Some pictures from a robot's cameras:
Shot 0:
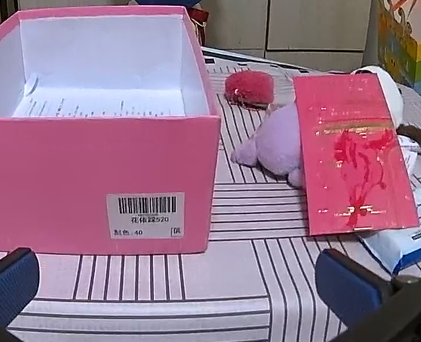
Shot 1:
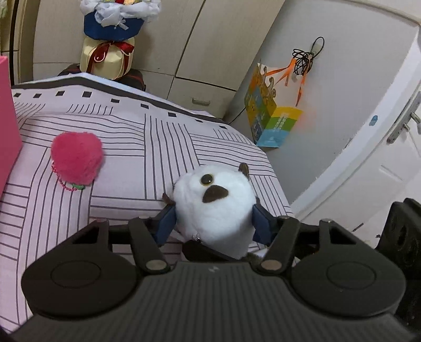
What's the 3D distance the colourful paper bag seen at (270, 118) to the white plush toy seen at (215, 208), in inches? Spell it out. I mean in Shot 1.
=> twenty inches
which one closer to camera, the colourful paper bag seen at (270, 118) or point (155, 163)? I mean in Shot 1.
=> point (155, 163)
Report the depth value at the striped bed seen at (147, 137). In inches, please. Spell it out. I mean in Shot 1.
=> ten inches
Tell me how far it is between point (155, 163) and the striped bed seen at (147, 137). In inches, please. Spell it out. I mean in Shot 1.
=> two inches
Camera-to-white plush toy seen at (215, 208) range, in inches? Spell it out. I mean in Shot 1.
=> five inches
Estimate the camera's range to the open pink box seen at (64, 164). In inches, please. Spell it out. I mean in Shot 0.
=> ten inches
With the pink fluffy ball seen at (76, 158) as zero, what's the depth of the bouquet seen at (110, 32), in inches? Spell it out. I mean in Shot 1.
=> ten inches
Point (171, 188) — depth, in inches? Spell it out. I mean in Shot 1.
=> eight inches
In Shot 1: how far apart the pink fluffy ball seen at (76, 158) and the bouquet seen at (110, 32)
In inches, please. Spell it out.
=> nineteen inches
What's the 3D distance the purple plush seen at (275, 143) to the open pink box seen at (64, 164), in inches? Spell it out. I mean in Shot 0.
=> eight inches
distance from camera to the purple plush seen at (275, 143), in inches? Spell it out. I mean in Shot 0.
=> fifteen inches
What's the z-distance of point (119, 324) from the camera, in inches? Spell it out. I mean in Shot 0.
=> ten inches
